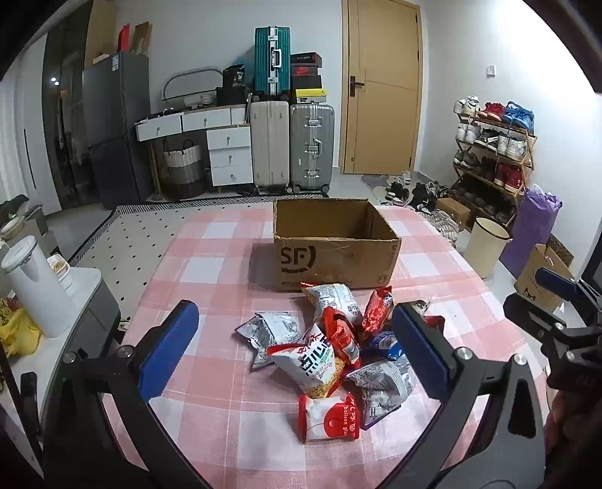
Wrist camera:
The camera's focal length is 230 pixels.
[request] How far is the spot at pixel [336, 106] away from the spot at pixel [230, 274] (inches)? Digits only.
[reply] 98.1
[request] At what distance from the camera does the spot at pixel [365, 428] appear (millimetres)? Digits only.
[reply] 211
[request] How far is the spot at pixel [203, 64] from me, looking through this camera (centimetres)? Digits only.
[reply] 188.4
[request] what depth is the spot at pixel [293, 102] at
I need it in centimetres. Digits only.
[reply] 199.9
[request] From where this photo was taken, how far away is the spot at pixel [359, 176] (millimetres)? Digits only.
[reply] 2589
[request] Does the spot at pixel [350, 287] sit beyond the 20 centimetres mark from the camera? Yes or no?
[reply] yes
